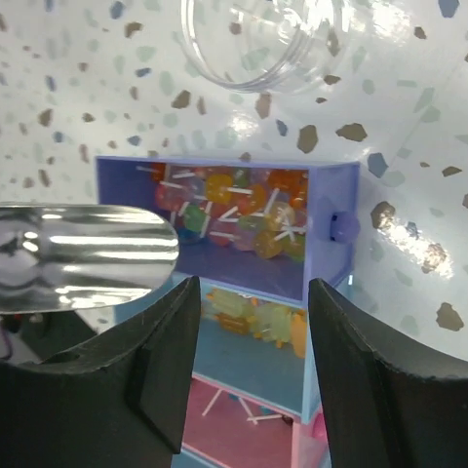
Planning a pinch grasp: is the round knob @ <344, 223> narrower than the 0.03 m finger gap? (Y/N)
Y

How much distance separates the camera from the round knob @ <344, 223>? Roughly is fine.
about 22 cm

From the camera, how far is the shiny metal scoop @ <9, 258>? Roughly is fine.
about 19 cm

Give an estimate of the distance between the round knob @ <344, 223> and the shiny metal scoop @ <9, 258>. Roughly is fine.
about 18 cm

